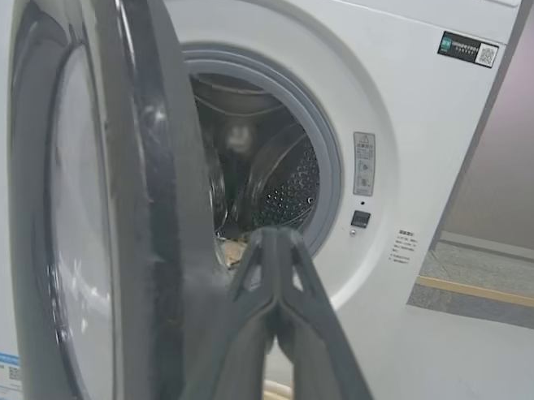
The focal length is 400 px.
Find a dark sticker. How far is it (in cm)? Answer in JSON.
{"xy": [462, 48], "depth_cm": 44.4}
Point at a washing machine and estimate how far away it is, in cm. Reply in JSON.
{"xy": [255, 53], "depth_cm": 45.9}
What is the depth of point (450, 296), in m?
1.292
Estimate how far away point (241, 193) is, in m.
0.853
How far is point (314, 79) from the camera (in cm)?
46.9
